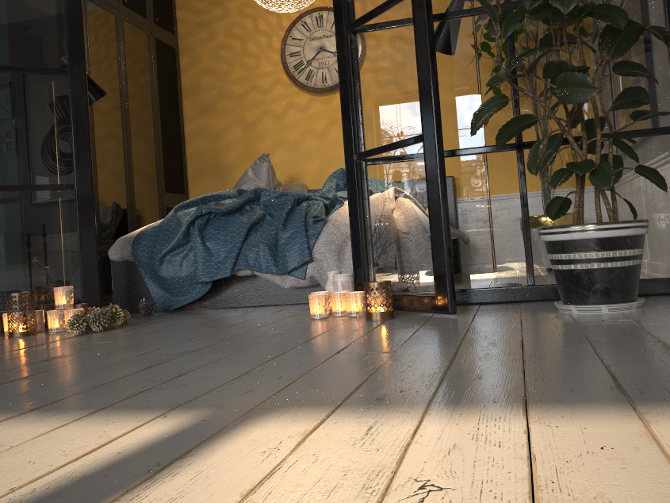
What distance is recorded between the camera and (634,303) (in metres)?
2.31

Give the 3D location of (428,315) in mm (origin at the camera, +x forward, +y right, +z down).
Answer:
(2640, 349, 238)

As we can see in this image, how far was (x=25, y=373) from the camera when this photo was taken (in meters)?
1.91

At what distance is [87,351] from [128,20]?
12.3 ft

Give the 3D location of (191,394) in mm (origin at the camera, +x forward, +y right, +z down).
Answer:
(1446, -294, 292)

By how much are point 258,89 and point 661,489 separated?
18.2 feet

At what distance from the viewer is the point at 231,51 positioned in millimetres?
5999

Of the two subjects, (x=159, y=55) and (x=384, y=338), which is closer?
(x=384, y=338)

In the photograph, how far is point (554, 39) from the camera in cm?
244

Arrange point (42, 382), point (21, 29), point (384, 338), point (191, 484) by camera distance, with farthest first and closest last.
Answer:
point (21, 29)
point (384, 338)
point (42, 382)
point (191, 484)

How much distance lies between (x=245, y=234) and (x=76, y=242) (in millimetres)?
829

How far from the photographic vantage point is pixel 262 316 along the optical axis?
10.1 ft

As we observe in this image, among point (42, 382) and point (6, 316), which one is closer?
point (42, 382)

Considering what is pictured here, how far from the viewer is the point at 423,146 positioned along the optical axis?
2.57 meters

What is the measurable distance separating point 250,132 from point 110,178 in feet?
4.76

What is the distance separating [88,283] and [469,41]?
2.06 meters

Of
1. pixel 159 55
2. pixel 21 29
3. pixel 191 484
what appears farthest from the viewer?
pixel 159 55

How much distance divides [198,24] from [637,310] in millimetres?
4864

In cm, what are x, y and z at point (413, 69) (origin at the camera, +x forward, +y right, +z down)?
(261, 29, -68)

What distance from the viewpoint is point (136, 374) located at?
1.76 meters

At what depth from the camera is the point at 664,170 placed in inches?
108

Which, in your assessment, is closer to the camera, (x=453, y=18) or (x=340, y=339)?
(x=340, y=339)

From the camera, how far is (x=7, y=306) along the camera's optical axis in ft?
9.69
